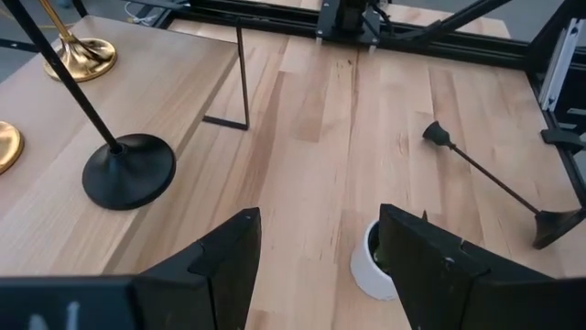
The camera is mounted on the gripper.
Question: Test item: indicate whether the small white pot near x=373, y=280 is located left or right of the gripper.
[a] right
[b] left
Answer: a

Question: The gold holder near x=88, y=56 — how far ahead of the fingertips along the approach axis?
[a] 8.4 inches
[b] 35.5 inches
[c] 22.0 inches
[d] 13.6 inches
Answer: a

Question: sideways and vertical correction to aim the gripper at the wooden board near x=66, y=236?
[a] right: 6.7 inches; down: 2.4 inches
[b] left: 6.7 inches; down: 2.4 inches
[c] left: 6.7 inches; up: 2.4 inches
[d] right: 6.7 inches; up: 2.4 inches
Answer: b

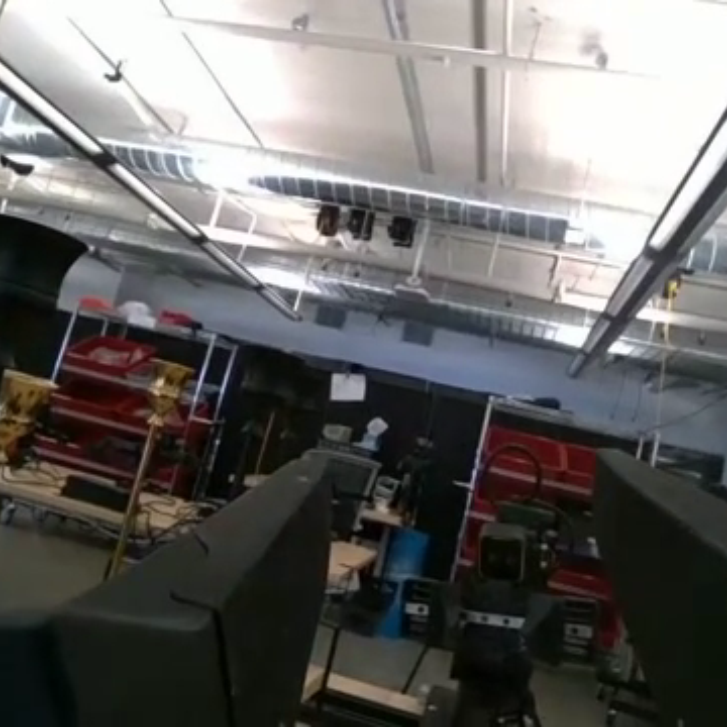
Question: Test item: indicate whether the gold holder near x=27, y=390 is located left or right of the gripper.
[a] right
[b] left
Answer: b

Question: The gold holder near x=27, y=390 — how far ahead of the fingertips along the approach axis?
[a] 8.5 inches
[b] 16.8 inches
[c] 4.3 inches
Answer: a

